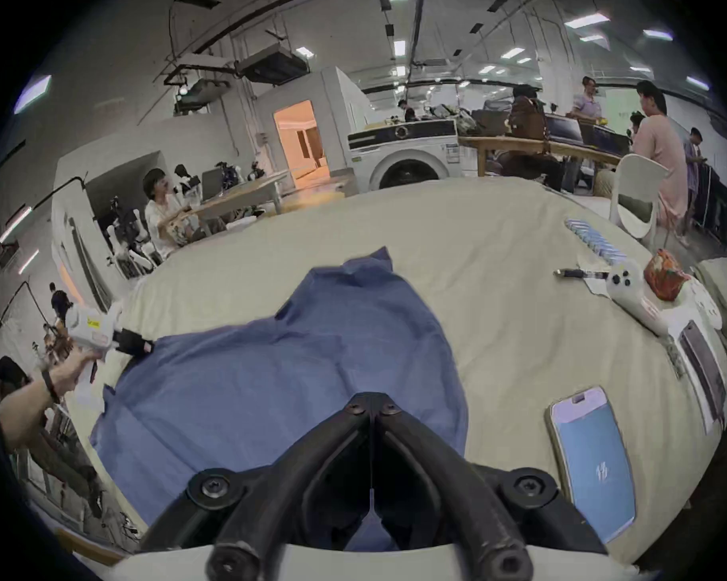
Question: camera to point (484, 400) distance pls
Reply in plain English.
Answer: I'd say 16.5 centimeters.

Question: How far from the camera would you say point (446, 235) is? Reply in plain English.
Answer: Maybe 41.7 centimeters.

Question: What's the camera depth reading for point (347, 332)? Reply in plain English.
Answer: Close to 25.7 centimeters.

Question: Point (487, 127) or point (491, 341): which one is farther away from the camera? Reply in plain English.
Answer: Point (487, 127) is the more distant one.

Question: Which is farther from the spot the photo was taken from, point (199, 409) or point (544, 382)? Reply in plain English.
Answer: Point (199, 409) is further.

